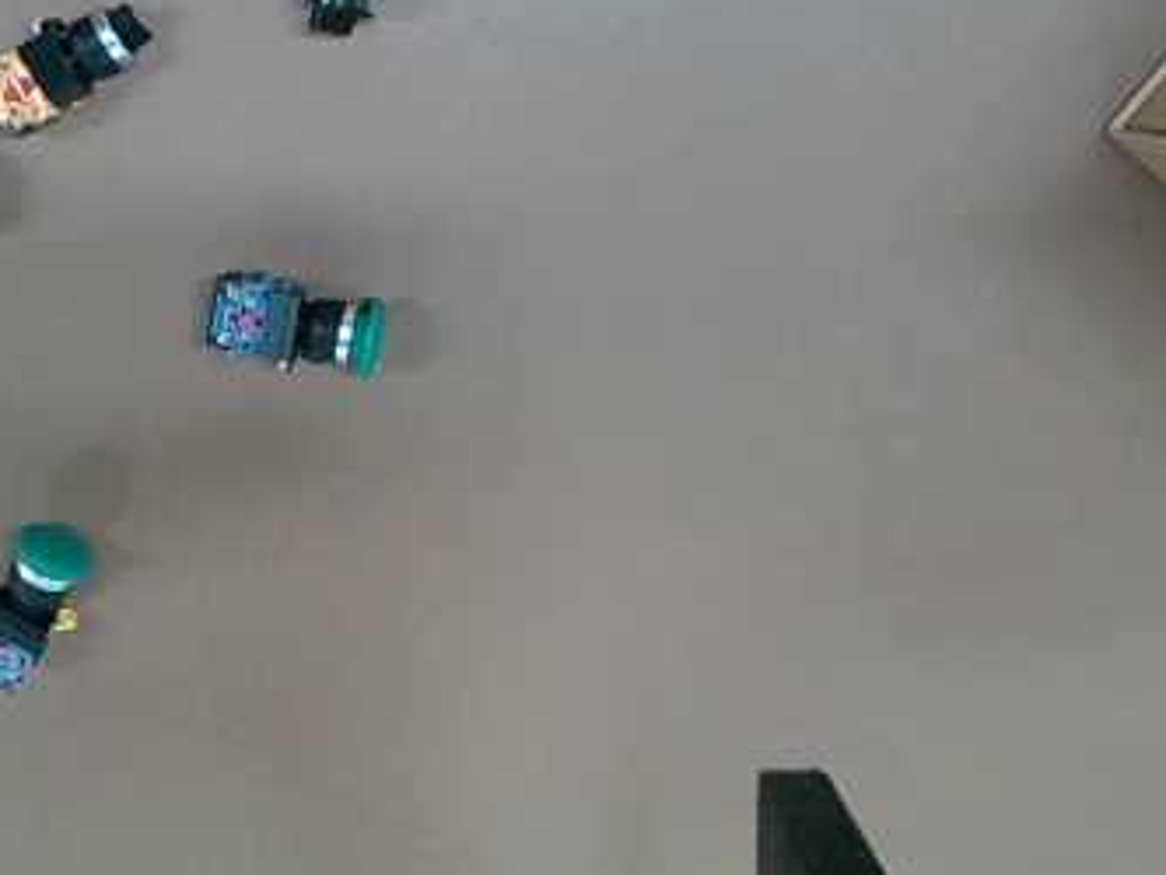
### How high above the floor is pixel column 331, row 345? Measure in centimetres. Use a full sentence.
Relative to the floor, the height of pixel column 331, row 345 is 2.5 cm.

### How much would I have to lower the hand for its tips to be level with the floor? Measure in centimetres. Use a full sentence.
To bring its tips level with the floor, the hand must descend 48.1 cm.

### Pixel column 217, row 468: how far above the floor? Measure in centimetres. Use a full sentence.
Measured up from the floor, pixel column 217, row 468 is at 0.0 cm.

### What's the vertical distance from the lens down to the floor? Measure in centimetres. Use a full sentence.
The lens's height over the floor is 62.8 cm.

